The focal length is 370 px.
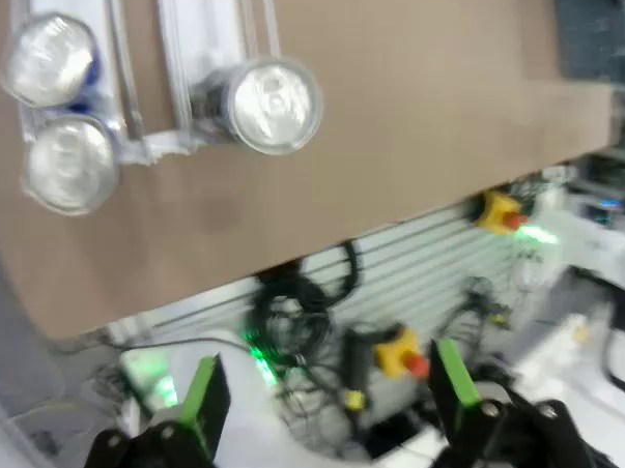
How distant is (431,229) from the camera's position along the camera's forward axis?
27.09 inches

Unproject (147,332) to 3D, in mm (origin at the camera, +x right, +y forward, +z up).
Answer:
(-236, 487, -139)

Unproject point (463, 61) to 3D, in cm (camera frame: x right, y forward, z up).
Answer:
(20.0, 43.9, 23.4)

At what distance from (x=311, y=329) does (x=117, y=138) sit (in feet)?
1.357

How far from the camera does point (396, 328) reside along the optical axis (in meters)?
0.712

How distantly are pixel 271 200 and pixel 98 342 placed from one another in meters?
1.177

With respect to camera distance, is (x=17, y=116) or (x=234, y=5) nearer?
(x=17, y=116)

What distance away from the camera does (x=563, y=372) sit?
893 millimetres

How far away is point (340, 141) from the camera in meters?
0.390

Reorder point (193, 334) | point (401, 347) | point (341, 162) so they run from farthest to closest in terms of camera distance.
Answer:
point (401, 347), point (193, 334), point (341, 162)

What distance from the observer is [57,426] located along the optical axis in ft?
3.828

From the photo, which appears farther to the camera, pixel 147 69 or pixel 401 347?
pixel 401 347

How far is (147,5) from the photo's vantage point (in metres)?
0.261

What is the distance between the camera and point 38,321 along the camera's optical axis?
0.295 metres

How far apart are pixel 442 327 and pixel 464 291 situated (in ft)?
0.319

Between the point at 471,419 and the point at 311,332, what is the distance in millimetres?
507

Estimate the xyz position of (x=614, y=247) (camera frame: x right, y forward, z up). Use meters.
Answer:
(0.643, 0.617, -0.020)

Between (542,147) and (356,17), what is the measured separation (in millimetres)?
432

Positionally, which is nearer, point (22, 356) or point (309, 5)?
point (309, 5)

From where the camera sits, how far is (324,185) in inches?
15.67

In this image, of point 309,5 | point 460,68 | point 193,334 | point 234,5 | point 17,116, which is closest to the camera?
point 17,116

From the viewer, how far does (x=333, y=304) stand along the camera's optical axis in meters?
0.607

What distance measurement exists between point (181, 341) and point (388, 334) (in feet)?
1.295
